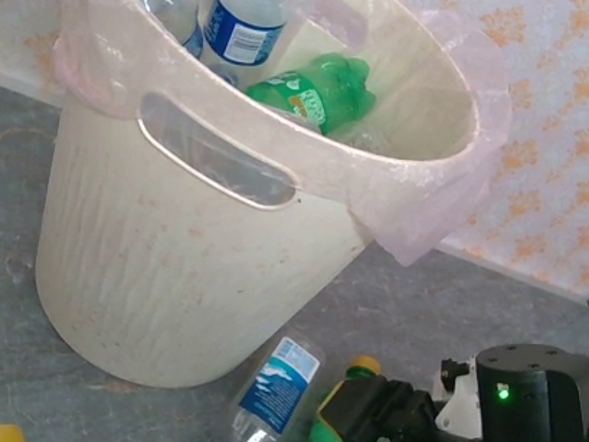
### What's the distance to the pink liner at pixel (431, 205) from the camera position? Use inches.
~13.0 inches

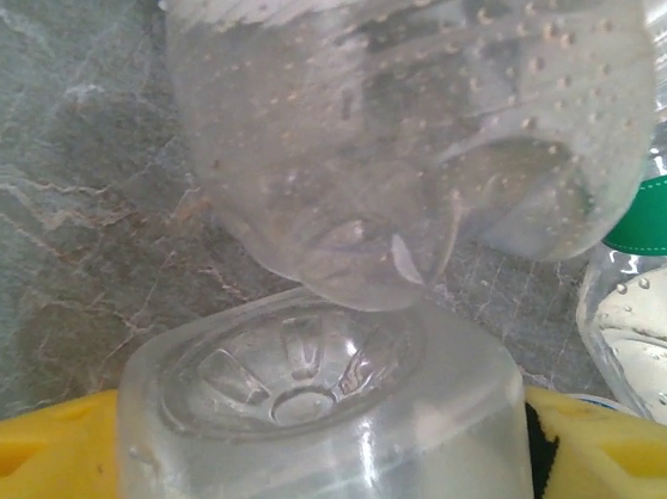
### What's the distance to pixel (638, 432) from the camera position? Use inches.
~2.8 inches

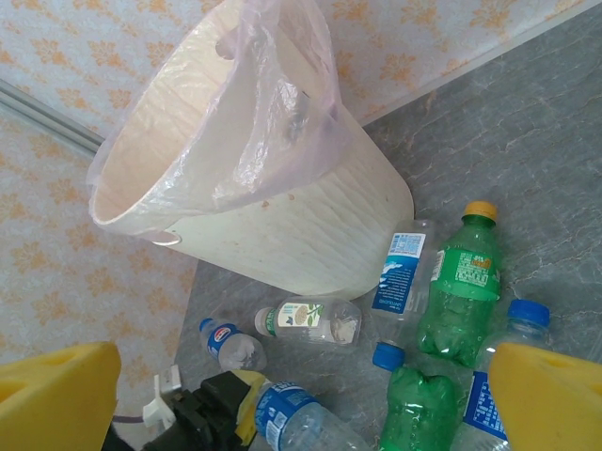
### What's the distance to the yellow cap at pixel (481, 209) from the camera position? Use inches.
~14.4 inches

